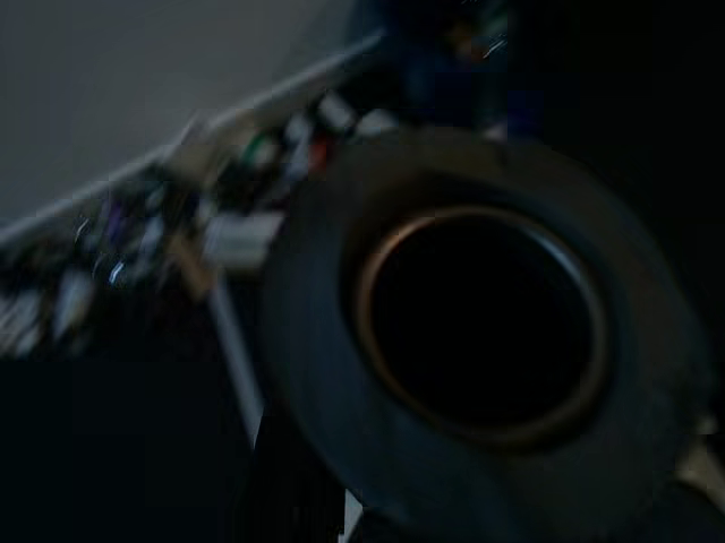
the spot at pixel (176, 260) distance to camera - 79.5 centimetres
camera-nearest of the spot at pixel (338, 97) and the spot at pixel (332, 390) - The spot at pixel (332, 390)
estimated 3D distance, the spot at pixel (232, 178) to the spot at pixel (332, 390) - 74.6 centimetres
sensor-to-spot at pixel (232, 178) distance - 77.9 centimetres
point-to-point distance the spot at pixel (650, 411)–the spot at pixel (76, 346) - 91.6 centimetres
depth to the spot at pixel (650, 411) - 10.2 centimetres
